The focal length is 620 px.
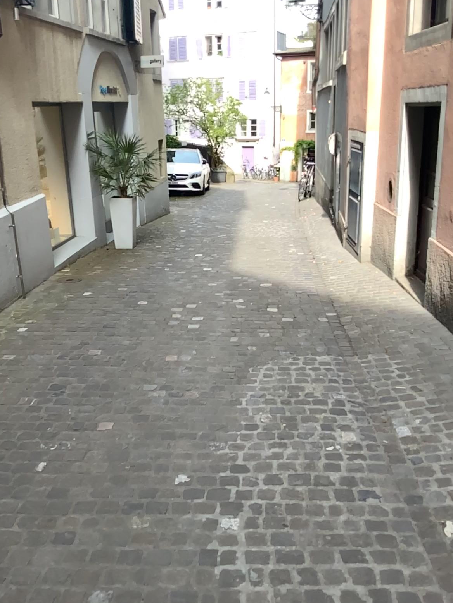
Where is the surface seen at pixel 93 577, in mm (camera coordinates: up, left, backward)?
(-974, 468, -2200)

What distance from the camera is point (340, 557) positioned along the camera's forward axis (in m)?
2.28

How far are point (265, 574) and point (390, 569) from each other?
17.7 inches

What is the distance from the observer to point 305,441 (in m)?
3.13

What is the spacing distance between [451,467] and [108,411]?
1815mm

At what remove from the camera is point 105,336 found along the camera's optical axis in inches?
185

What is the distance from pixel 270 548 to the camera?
2338mm

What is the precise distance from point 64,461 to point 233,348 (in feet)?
5.85

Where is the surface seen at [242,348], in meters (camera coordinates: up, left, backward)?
(-0.34, -0.11, -4.47)

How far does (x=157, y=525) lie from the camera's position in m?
2.48

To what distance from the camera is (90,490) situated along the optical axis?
8.89 ft

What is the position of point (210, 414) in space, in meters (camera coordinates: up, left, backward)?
(-0.63, 0.09, -3.44)

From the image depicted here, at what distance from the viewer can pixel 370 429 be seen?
10.6 feet

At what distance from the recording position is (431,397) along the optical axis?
351 centimetres

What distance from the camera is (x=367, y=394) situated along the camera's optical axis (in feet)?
12.0
